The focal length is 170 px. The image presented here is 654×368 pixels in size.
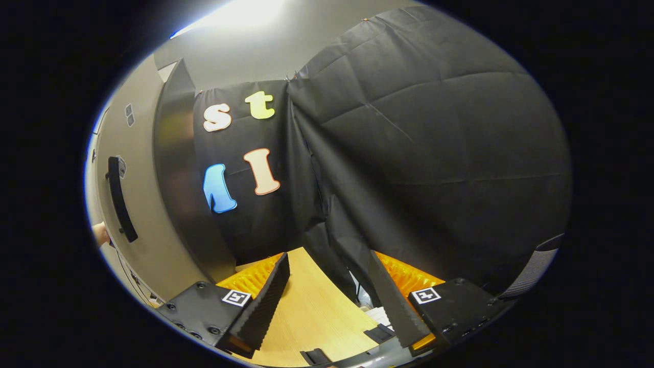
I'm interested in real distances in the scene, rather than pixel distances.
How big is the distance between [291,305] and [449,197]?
655 mm

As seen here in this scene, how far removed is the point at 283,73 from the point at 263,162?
92.4 cm

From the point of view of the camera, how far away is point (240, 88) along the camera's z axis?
85.7cm

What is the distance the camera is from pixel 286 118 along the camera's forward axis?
103.6 centimetres

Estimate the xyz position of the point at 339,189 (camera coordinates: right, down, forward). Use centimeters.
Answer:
(5.7, 0.9, 82.0)

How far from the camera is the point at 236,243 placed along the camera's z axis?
0.79 meters

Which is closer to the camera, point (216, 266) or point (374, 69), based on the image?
point (216, 266)

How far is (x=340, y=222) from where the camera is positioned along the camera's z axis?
916 mm

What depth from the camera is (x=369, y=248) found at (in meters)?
0.77

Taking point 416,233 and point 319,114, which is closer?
point 416,233

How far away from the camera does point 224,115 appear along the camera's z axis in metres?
0.80

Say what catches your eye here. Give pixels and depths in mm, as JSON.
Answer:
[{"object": "wooden tabletop", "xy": [311, 306], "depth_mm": 399}]

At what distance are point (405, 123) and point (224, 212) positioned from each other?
0.98 m

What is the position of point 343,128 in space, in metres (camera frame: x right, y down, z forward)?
(0.071, -0.302, 0.682)

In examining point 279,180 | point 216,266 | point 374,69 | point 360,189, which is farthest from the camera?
point 279,180

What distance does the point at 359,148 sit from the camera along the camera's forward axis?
648mm

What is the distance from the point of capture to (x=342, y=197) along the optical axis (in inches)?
32.14

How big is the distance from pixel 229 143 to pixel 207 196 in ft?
1.23
